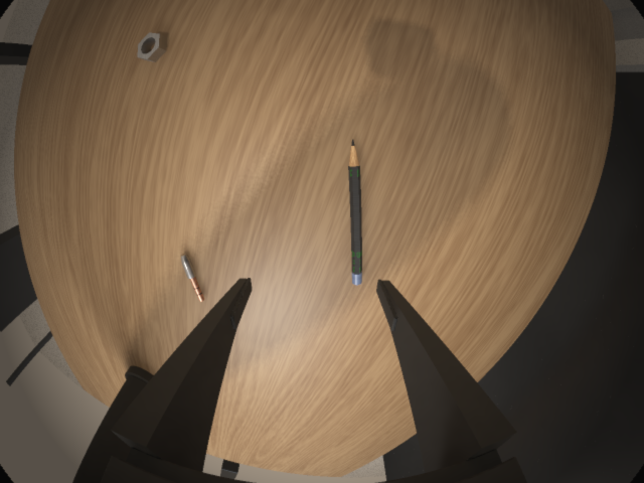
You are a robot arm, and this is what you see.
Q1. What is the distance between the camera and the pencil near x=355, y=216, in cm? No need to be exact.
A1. 19 cm or so.

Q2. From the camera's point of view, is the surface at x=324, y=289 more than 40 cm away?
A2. no

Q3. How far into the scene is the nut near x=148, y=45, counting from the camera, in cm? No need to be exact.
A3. Roughly 13 cm.

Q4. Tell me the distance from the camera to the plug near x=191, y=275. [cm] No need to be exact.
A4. The plug near x=191, y=275 sits about 22 cm away.

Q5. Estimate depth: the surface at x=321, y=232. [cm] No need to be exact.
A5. It's 21 cm away.

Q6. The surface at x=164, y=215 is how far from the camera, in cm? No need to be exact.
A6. Around 20 cm.

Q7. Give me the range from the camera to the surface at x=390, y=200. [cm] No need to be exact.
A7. 20 cm, roughly.

